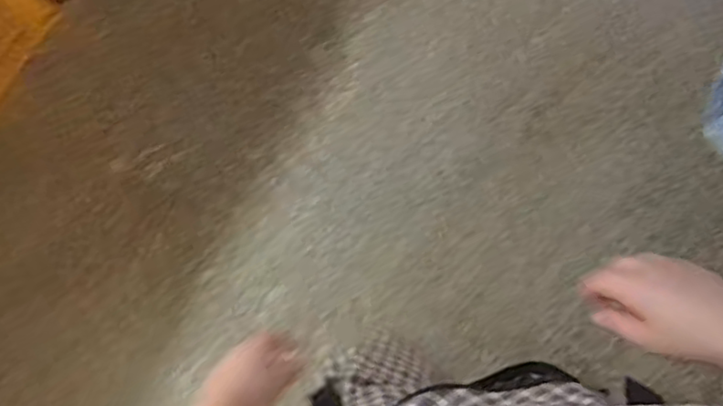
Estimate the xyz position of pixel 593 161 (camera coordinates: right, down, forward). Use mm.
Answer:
(523, -91, 1486)

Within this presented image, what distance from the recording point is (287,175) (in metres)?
1.49

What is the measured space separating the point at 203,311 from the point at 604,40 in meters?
1.07

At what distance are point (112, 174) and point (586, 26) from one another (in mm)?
1084

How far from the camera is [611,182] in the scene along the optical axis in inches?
57.98

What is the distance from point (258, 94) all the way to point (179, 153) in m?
0.21

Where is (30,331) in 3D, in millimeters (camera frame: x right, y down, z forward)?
(-655, 252, 1484)

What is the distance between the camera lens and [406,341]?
143.4cm

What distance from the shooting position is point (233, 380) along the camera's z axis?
0.58m

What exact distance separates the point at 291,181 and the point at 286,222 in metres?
0.09

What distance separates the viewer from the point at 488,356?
1427 mm

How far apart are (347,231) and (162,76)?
55.6 cm

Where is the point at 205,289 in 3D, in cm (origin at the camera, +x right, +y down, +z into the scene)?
(-31.3, 17.4, 146.6)

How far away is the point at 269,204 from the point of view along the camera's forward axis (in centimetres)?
148.4

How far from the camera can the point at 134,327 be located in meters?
1.48

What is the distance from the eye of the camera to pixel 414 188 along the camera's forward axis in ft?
4.80

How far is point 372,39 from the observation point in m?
1.55

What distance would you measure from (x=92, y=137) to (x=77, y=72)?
5.74 inches
